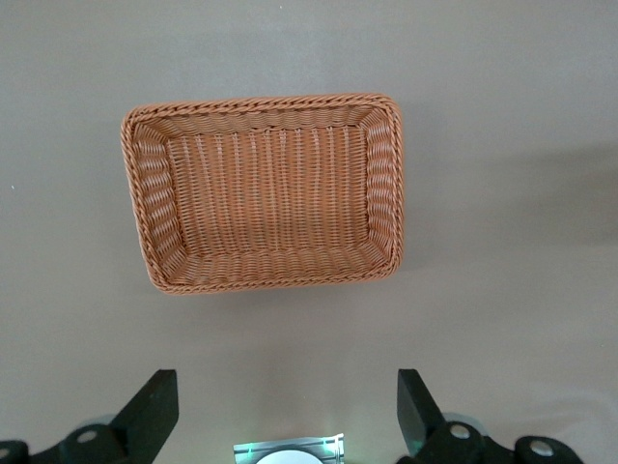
Does the brown basket at x=258, y=192 surpass 500 millimetres in width? Yes or no? -> No.
what depth is the brown basket at x=258, y=192 at
[mm] Write numbers in words. -> Five hundred thirty-three millimetres.
